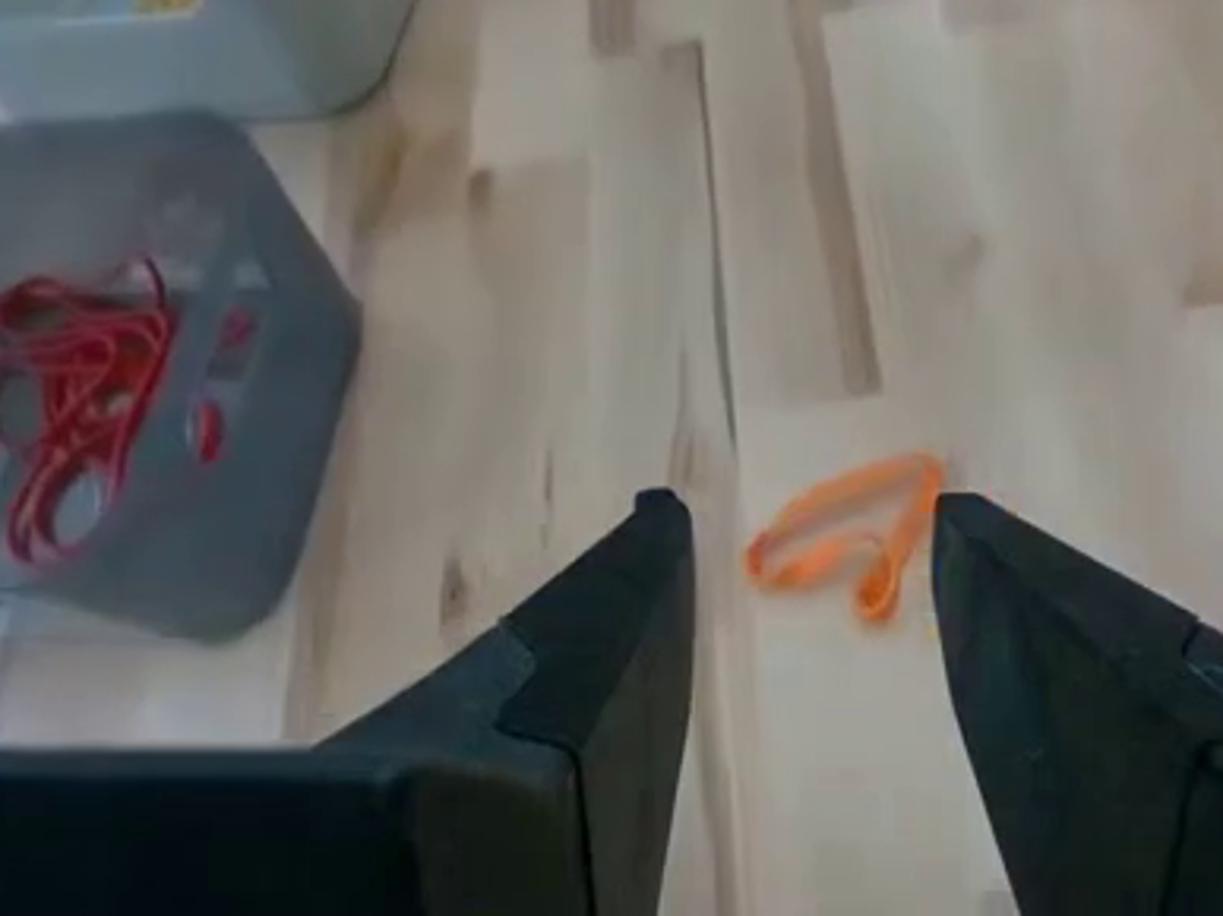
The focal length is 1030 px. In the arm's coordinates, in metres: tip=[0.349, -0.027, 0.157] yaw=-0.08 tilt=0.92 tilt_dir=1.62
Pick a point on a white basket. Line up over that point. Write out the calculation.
White basket: at (219, 14)
Where the gripper would land: (883, 794)
Offset right in the image ~ -0.198 m
Offset up in the image ~ 0.238 m
Image right, in the arm's axes = (cos(yaw), sin(yaw)) = (cos(-0.08), sin(-0.08)) = (0.997, -0.080)
Image up, in the arm's axes = (-sin(yaw), cos(yaw)) = (0.080, 0.997)
Move = offset right * image right + offset up * image up = -0.198 * (0.997, -0.080) + 0.238 * (0.080, 0.997) = (-0.178, 0.253) m
Goal = tip + move = (0.349, -0.027) + (-0.178, 0.253) = (0.171, 0.226) m
Length of the move = sqrt((-0.178)**2 + 0.253**2) = 0.309 m
Lined up to begin with (within 0.02 m)? 0.309 >= 0.02, so no
